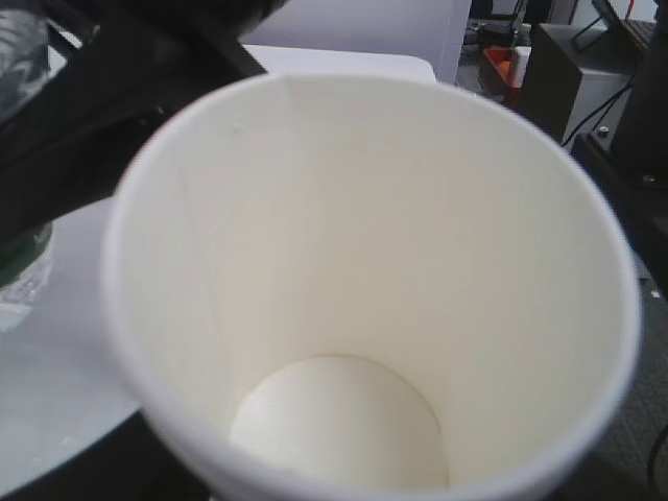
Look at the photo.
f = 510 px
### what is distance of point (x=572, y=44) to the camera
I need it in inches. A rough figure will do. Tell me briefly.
45 inches.

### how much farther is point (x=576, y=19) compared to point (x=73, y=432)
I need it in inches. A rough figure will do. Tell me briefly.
That's about 51 inches.

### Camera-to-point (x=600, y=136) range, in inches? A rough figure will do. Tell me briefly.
Its depth is about 15 inches.

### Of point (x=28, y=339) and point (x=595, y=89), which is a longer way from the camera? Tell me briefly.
point (x=595, y=89)

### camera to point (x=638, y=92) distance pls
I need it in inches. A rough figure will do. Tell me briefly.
Close to 13 inches.

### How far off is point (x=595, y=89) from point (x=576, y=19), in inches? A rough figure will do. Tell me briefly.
My estimate is 23 inches.

